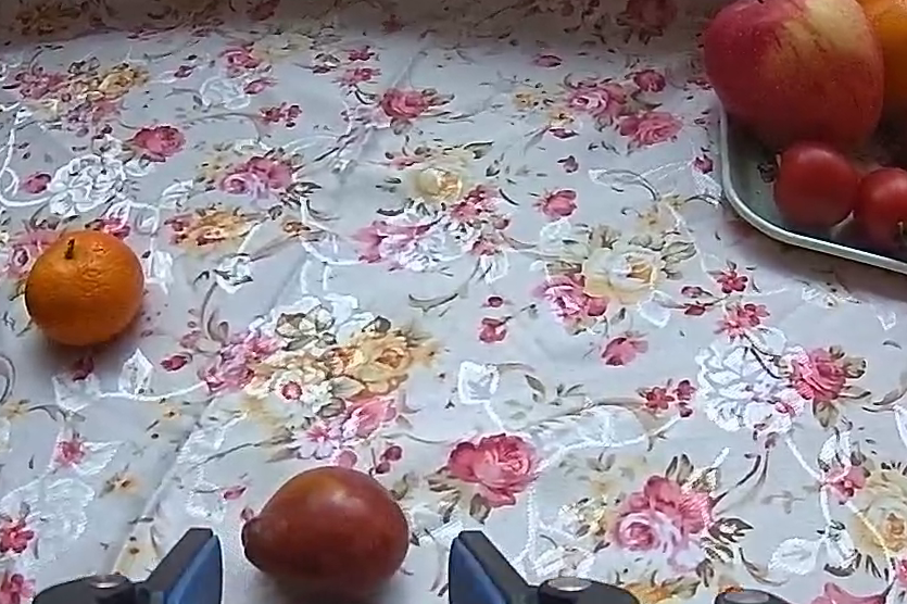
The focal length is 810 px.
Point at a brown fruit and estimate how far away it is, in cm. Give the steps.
Location: (327, 533)
Opposite edges: (278, 488), (383, 586)
Apparent size = √((383 - 278)² + (586 - 488)²) = 144 px
Physical size ≈ 3.6 cm
Depth = focal length · physical size / apparent size = 810 · 3.6 / 144 = 20.2 cm
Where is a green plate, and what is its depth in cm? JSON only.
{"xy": [906, 273], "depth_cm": 25.0}
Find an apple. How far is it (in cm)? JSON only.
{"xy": [794, 72], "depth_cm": 25.5}
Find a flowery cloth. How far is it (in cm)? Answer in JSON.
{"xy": [428, 311], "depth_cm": 26.7}
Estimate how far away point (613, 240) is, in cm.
28.2
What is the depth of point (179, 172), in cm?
32.6
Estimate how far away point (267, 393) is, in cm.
25.4
